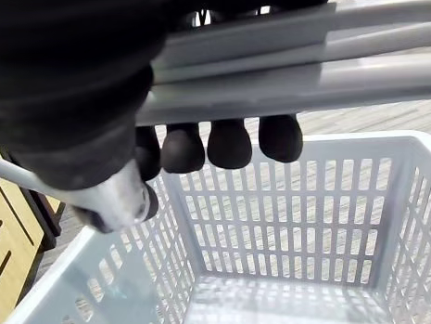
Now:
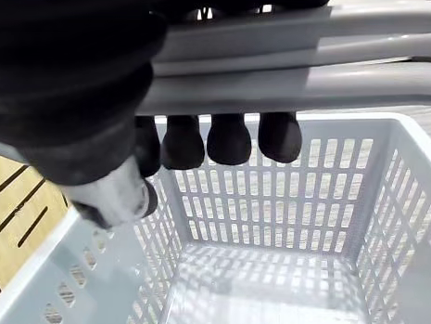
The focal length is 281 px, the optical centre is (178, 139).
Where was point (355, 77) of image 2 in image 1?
moved
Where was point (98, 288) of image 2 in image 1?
out of view
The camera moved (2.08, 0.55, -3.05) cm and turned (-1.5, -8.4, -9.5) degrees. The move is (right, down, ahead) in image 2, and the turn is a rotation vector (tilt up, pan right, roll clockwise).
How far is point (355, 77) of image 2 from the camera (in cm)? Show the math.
Match in image 1: it moved, so can't triangulate
Depth ≈ 6.8 cm
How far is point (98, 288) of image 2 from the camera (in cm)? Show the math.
Match in image 1: out of view, so can't triangulate
Depth ≈ 22.2 cm
